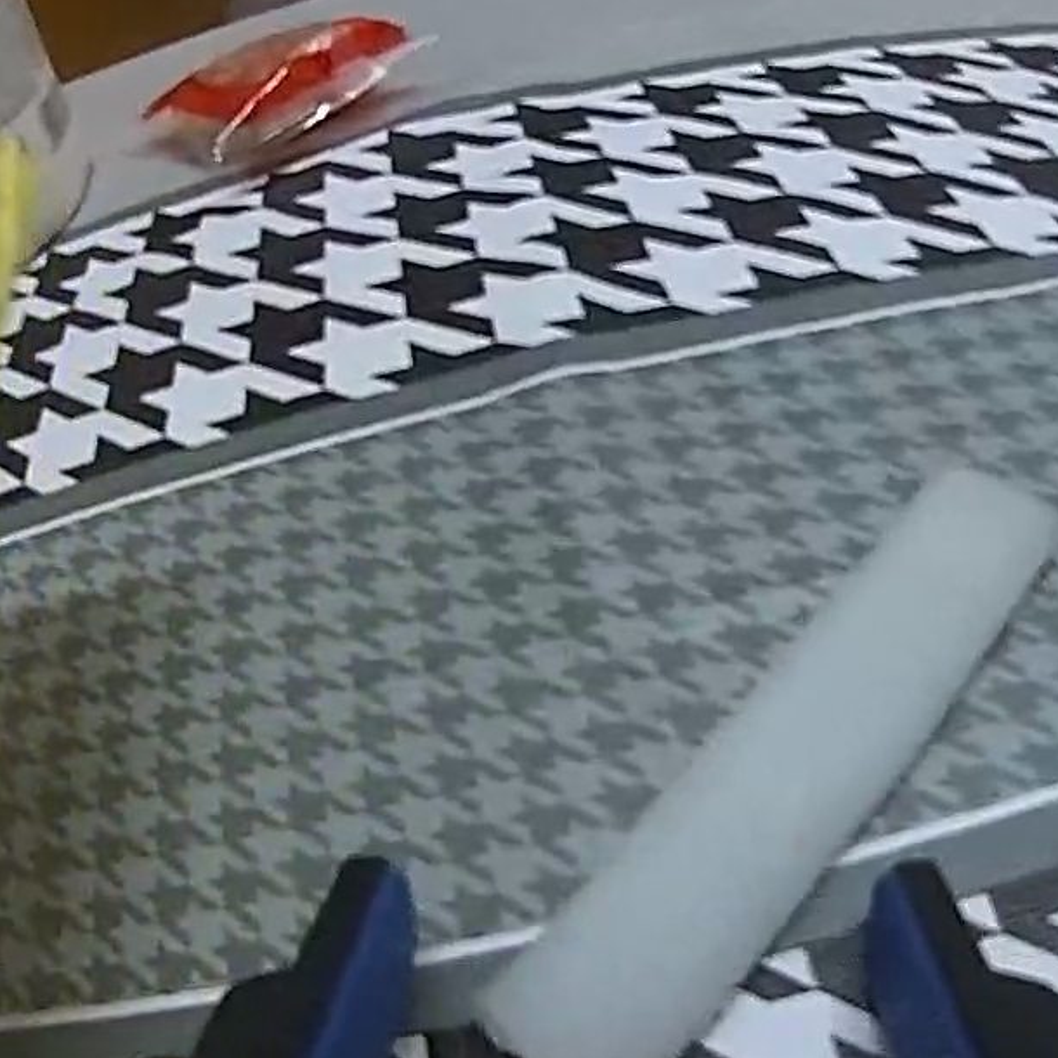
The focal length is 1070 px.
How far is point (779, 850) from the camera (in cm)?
12.7
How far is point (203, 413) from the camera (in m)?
0.207
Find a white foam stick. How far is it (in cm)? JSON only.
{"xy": [659, 933], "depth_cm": 12.1}
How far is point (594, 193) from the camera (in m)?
0.238
